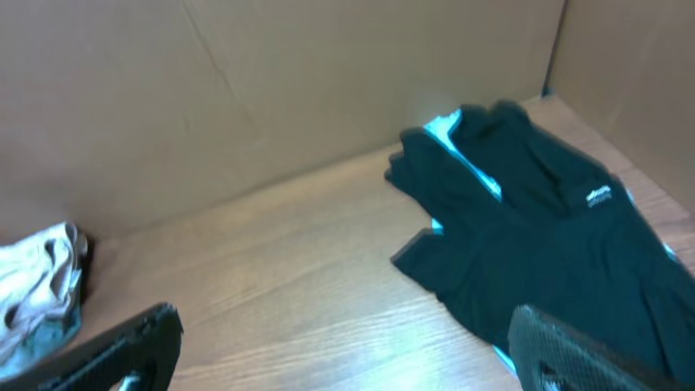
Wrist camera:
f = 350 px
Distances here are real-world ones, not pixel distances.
pixel column 89, row 106 to pixel column 478, row 243 straight line: 0.706 m
estimated 3D distance, pixel column 260, row 351 to pixel column 643, row 354: 0.563 m
depth to pixel column 260, row 351: 0.605 m
depth order pixel column 478, row 243 vs pixel column 643, row 354 - farther: pixel column 478, row 243
range to pixel column 468, row 186: 0.674 m
depth at pixel column 89, row 106: 0.598 m
pixel column 134, row 255 compared to pixel column 16, row 158, nearer: pixel column 16, row 158
